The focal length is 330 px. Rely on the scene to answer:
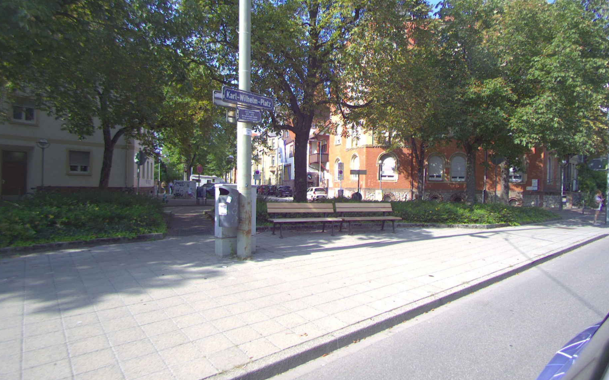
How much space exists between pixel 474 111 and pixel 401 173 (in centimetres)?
1716

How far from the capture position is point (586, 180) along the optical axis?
97.6 ft

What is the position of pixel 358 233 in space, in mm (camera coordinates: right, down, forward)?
(1510, 1174, 9251)

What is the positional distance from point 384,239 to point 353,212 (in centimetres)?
232

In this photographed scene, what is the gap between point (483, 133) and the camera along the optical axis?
17120 mm

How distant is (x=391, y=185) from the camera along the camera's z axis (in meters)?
31.2

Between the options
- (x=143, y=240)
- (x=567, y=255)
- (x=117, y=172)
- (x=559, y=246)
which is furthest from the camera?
(x=117, y=172)

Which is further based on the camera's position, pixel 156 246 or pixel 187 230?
pixel 187 230

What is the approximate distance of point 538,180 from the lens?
28589 millimetres

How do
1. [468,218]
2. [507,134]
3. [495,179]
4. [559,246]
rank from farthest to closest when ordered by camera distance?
[495,179] → [507,134] → [468,218] → [559,246]

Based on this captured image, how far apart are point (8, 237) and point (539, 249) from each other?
11232mm

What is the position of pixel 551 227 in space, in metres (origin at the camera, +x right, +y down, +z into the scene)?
(9.44, 1.39, 12.73)

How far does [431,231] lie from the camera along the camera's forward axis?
1003 cm

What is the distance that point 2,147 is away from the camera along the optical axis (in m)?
20.5

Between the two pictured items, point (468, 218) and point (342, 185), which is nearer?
point (468, 218)

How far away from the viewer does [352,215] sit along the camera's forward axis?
9.57m

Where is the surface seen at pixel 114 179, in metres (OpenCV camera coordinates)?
(-14.07, -0.75, 24.42)

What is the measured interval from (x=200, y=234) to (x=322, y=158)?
42.6 meters

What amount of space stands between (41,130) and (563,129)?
2874cm

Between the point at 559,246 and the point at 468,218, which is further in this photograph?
the point at 468,218

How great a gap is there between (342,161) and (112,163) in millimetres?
22235

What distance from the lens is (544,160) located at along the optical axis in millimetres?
28410

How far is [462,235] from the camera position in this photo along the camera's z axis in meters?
9.67
